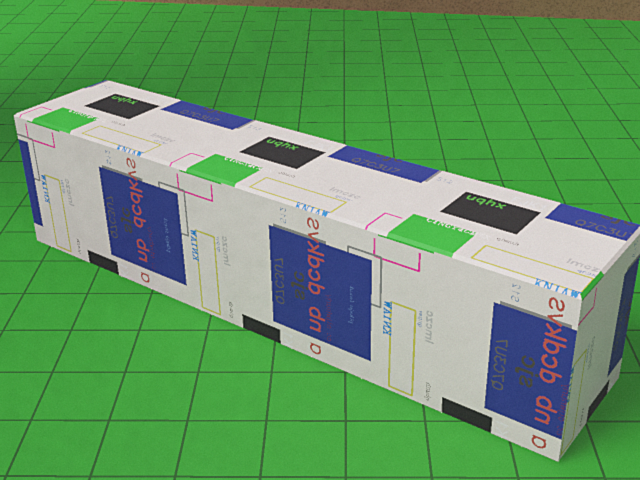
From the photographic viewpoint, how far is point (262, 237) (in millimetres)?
247

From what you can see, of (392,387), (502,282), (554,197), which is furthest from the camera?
(554,197)

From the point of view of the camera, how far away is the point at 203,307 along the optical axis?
27.5cm

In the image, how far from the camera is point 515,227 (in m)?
0.222

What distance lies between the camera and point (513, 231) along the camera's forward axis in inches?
8.69

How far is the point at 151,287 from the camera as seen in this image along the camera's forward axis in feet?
0.942

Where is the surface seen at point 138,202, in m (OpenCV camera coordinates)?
(-0.053, -0.011, 0.273)

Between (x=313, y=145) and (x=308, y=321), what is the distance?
5.2cm

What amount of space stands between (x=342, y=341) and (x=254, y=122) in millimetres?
78

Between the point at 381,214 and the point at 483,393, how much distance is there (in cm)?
5.0

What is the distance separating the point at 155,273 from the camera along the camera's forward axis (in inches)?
11.13

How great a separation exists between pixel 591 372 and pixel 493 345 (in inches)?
1.00

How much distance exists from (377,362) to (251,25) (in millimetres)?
341

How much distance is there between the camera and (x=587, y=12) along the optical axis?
0.538m

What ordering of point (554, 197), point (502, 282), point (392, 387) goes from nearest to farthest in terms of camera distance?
point (502, 282)
point (392, 387)
point (554, 197)

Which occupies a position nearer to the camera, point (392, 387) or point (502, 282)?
point (502, 282)

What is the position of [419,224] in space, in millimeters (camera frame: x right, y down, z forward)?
(24, -4, 224)

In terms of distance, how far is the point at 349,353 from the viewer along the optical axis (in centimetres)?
24.5

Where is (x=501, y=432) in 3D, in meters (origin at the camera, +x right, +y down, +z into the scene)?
(0.044, 0.047, 0.225)

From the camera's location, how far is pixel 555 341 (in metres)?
0.204

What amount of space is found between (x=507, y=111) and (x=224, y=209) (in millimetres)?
202

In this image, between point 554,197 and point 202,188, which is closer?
point 202,188

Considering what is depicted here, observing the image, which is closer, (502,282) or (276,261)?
(502,282)
